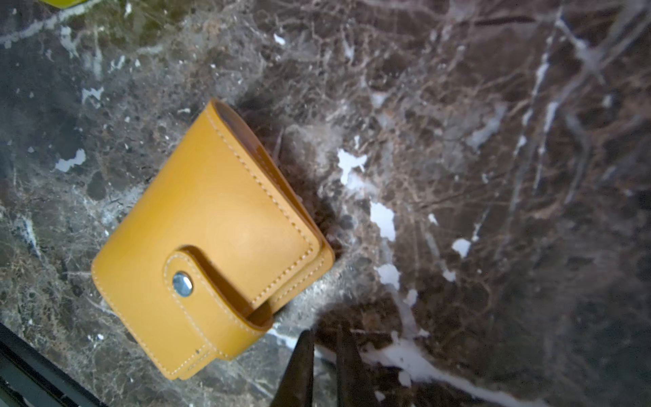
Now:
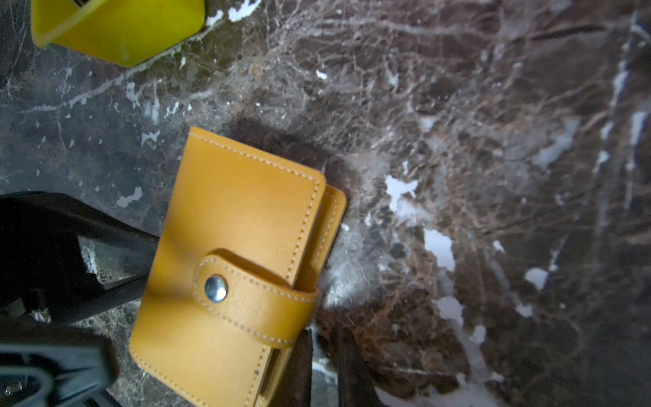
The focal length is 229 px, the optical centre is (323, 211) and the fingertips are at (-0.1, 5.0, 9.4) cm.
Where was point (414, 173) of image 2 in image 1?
[364, 147]
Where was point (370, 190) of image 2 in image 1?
[323, 163]
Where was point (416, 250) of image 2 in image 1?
[363, 221]
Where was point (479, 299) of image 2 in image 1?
[414, 266]
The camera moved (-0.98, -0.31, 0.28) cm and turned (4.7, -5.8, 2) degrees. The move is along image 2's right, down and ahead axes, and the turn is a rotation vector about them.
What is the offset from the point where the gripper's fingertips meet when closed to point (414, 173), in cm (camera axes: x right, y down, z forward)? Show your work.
Same point in image 1: (364, 147)
Lens distortion: small
Corrected for the turn = (364, 147) rotated by (-4.7, 5.8, -2) degrees = (385, 164)
Parallax in x = 385 - 414 = -29 px
Pixels from centre = 385 - 323 = 62 px
Depth = (focal length * move right - pixels from centre * move ahead) / parallax = (229 * (-0.98) - 62 * 0.28) / (-29) = (-224.42 - 17.36) / (-29) = -241.78 / (-29) = 8.3 cm
Right of the camera = (x - centre x) * depth / focal length = (414 - 323) * 8.3 / 229 = 3.3 cm
Down from the camera = (y - centre y) * depth / focal length = (173 - 211) * 8.3 / 229 = -1.4 cm
From the fingertips = (right, down, depth) - fingertips = (3.3, -1.4, 8.3) - (-0.1, 5.0, 9.4) = (3.4, -6.4, -1.1) cm
Would the fingertips close on that exact spot? no
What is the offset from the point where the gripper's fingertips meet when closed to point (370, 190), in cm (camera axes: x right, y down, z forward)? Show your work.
Same point in image 1: (323, 163)
Lens distortion: small
Corrected for the turn = (323, 163) rotated by (-4.7, 5.8, -2) degrees = (345, 182)
Parallax in x = 345 - 370 = -25 px
Pixels from centre = 345 - 323 = 22 px
Depth = (focal length * move right - pixels from centre * move ahead) / parallax = (229 * (-0.98) - 22 * 0.28) / (-25) = (-224.42 - 6.16) / (-25) = -230.58 / (-25) = 9.2 cm
Right of the camera = (x - centre x) * depth / focal length = (370 - 323) * 9.2 / 229 = 1.9 cm
Down from the camera = (y - centre y) * depth / focal length = (190 - 211) * 9.2 / 229 = -0.8 cm
From the fingertips = (right, down, depth) - fingertips = (1.9, -0.8, 9.2) - (-0.1, 5.0, 9.4) = (2.0, -5.8, -0.2) cm
Would the fingertips close on that exact spot? no
